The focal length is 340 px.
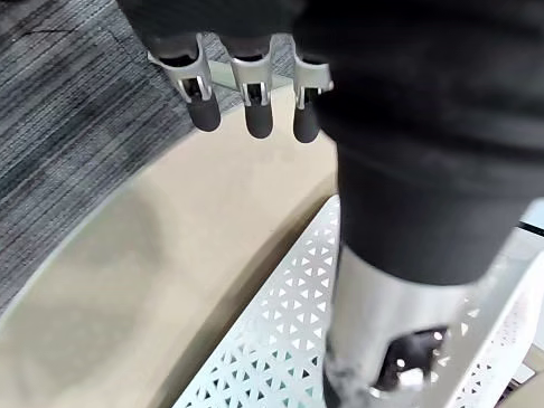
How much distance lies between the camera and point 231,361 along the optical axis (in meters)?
0.21

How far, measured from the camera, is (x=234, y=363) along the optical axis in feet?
0.69

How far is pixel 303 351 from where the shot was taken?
18.9 cm

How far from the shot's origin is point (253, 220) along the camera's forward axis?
0.21 m

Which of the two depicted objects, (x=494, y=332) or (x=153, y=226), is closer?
(x=494, y=332)

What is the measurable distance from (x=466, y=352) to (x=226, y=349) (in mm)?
138

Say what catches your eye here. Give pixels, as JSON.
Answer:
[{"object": "seat", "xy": [132, 281]}]

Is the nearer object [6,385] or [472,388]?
[6,385]

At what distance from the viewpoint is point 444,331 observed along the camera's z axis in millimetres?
71

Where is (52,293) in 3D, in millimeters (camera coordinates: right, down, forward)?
(-99, 40, 160)

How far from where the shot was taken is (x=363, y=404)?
0.08m

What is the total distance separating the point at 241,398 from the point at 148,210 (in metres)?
0.12

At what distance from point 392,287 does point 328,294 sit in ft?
0.46

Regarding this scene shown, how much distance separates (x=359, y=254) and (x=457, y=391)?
4.51 inches

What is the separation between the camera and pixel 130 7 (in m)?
0.07

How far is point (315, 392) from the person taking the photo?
17.4cm

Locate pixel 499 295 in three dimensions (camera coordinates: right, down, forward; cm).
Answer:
(10.1, 4.0, 14.7)

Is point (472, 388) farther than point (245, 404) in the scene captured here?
Yes
